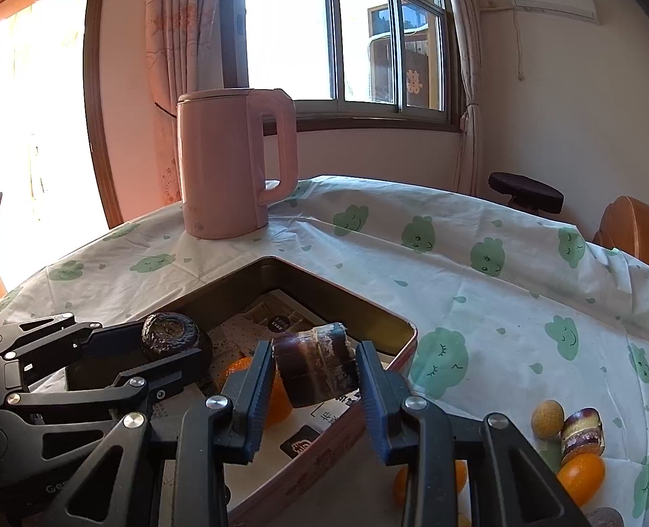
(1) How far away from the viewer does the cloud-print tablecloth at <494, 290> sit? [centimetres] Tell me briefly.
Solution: About 26.4 cm from the camera.
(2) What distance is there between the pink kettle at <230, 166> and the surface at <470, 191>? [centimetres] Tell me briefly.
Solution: Looks like 217.6 cm.
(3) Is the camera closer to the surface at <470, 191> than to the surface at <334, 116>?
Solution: No
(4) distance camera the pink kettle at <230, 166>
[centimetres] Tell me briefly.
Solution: Approximately 35.3 cm.
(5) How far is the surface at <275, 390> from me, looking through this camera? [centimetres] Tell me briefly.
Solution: Looks like 14.1 cm.
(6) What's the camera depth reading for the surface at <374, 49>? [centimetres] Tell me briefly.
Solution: 134.5 cm from the camera.
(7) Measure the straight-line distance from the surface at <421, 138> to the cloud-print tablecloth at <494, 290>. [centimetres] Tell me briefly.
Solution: About 173.5 cm apart.
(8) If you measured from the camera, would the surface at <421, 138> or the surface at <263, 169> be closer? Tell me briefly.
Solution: Pretty sure it's the surface at <263, 169>.
